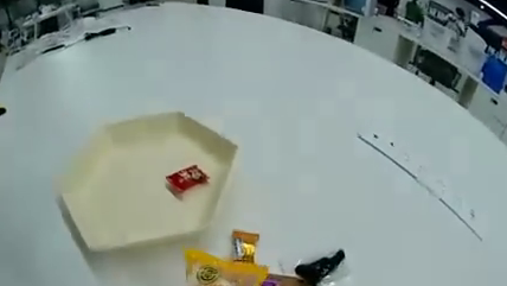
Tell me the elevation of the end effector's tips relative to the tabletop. 95 mm
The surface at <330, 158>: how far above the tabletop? 0 mm
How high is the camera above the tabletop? 227 mm
